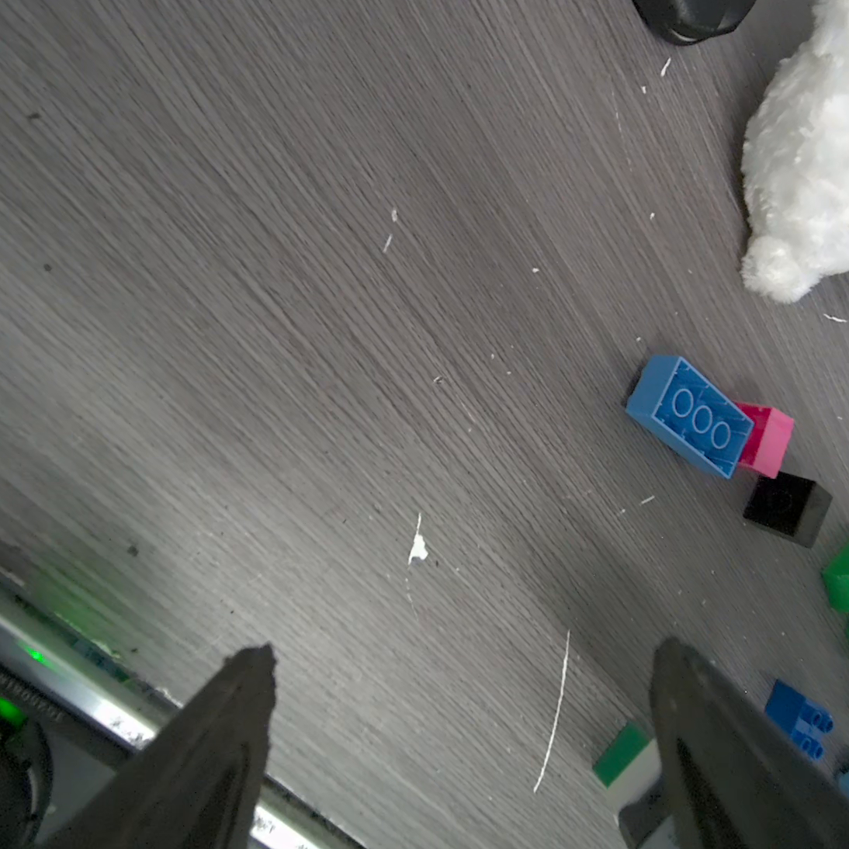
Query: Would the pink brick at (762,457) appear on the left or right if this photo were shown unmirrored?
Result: right
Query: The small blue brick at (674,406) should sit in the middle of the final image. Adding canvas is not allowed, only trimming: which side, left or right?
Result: left
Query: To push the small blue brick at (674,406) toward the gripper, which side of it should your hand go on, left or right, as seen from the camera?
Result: right
